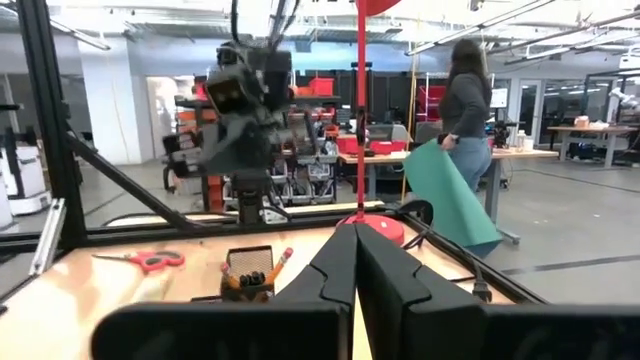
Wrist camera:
1. How far do you reckon the surface at (627, 126) is from the surface at (430, 129)? No need to be exact.
approx 14 feet
2. hey which is further back, the surface at (625, 216) or the surface at (627, 126)
I think the surface at (627, 126).
3. Now find how far the surface at (102, 53) is from the surface at (427, 35). No need to be exact.
Roughly 16 feet.
4. Estimate depth: the surface at (427, 35). No need to be exact.
16 feet from the camera.
5. which is deeper the surface at (430, 129) or the surface at (149, 116)
The surface at (149, 116) lies farther out.
6. Could you estimate how far the surface at (108, 78) is from the camera? No need to be exact.
Approximately 16 feet.
7. How far is the surface at (102, 53) from me, looking through this camera? No need to be exact.
About 15 feet from the camera.
